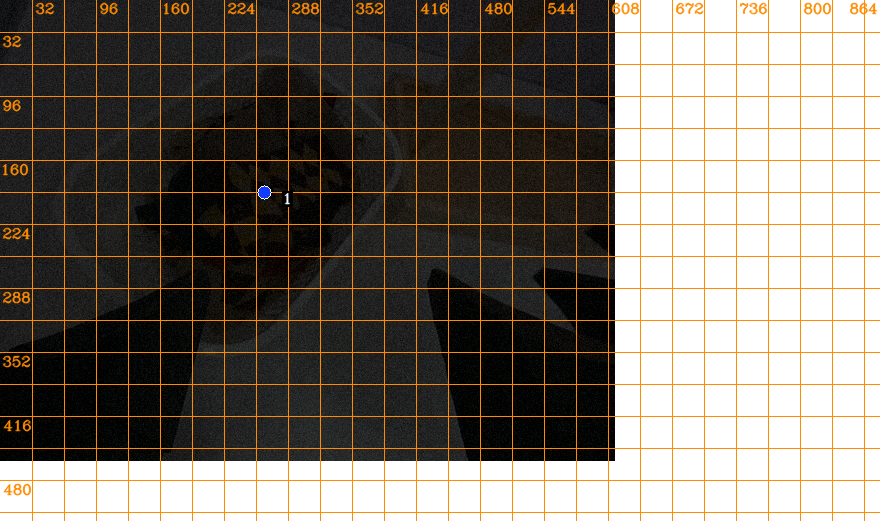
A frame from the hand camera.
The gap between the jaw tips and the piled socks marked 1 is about 223mm.
